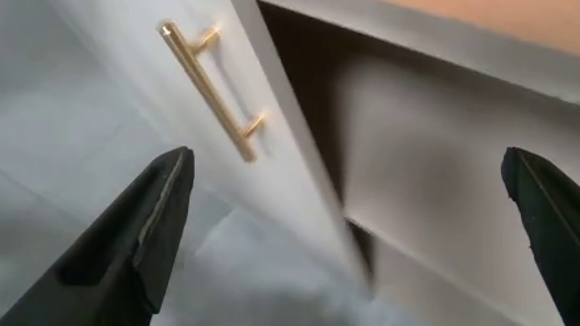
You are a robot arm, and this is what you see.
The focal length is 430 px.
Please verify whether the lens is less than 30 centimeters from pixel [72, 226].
no
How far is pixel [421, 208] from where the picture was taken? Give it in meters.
0.461
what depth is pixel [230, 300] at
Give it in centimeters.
88.8
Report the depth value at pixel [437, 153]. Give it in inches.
19.3
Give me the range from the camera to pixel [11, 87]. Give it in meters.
0.589
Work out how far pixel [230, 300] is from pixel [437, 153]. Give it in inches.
22.6
